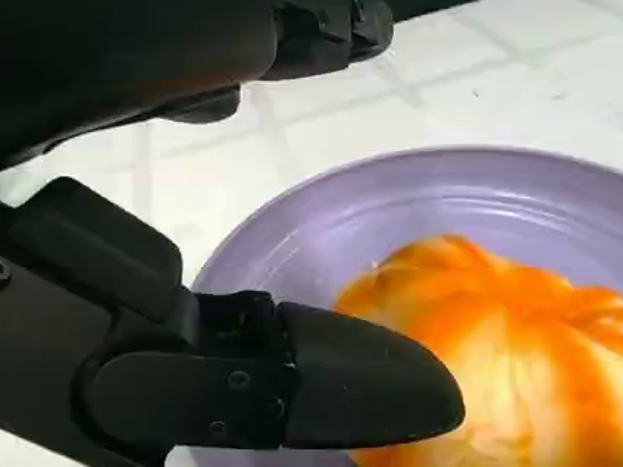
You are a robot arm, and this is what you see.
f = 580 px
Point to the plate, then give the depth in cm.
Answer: (425, 198), 27.5 centimetres
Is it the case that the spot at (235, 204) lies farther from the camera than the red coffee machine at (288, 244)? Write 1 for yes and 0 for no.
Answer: red coffee machine not visible
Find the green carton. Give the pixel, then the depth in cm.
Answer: not in view
